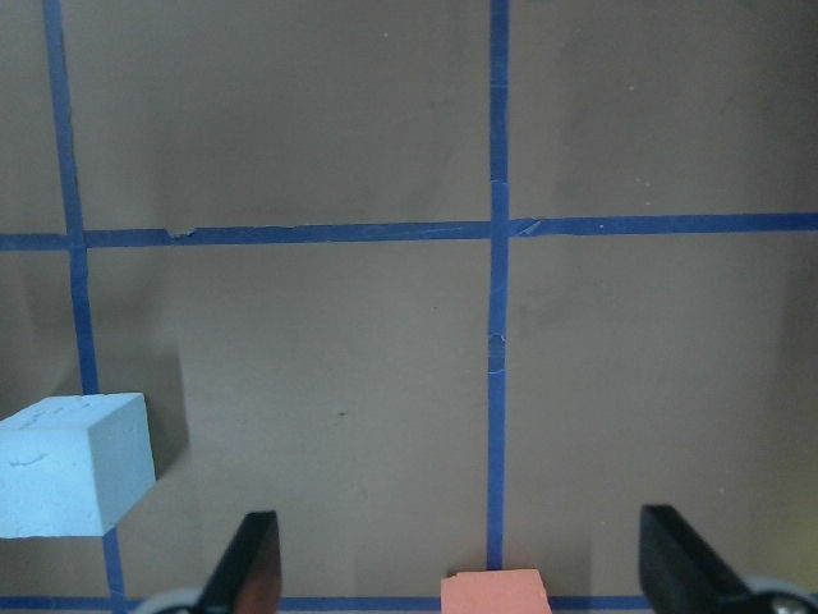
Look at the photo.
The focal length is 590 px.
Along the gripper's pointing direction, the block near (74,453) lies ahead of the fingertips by 13.2 centimetres.
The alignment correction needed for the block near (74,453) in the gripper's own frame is 18.0 centimetres to the left and 2.7 centimetres down.
